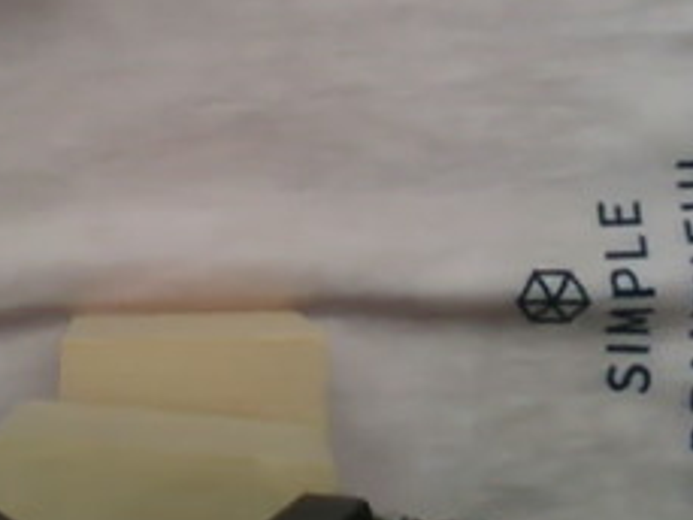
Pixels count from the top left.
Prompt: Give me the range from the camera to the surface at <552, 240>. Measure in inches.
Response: 14.8 inches

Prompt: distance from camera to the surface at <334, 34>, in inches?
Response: 14.5 inches

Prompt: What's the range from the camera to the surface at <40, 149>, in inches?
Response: 14.1 inches

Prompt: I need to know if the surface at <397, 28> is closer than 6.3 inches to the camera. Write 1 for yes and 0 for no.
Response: 0

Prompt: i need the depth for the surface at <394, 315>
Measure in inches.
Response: 14.6 inches

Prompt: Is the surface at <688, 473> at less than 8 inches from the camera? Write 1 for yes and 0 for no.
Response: 0

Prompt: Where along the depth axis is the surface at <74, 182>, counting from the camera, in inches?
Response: 14.1 inches

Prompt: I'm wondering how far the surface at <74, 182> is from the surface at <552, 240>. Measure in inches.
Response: 5.1 inches

